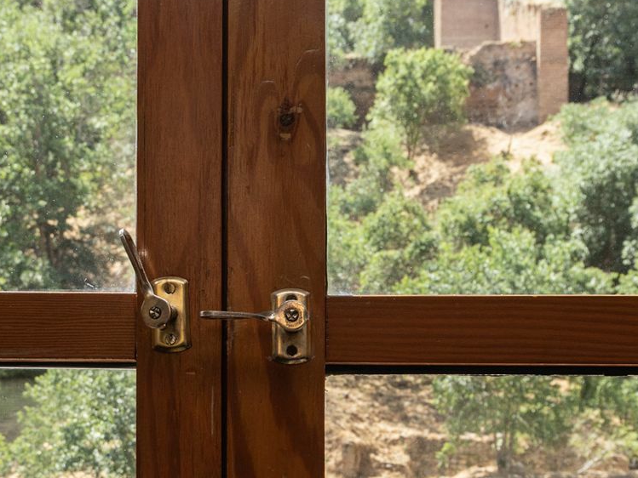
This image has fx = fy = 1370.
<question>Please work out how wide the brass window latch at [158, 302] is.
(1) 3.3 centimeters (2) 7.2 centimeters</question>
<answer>1</answer>
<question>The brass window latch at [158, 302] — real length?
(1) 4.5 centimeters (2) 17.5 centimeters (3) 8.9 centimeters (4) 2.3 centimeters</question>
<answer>3</answer>
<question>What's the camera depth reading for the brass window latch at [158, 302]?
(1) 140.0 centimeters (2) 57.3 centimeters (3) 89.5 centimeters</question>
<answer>3</answer>
